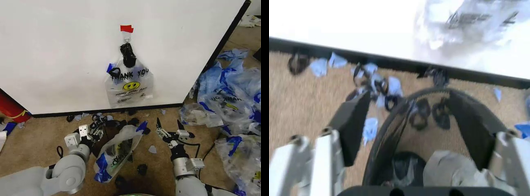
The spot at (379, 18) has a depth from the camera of fifteen inches.
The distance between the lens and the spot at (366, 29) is sixteen inches.
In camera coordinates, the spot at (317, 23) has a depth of fifteen inches.
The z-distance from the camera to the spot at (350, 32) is sixteen inches.
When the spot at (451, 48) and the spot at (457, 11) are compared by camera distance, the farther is the spot at (451, 48).
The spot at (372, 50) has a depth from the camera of eighteen inches.
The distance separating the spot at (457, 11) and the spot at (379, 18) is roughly eight inches.
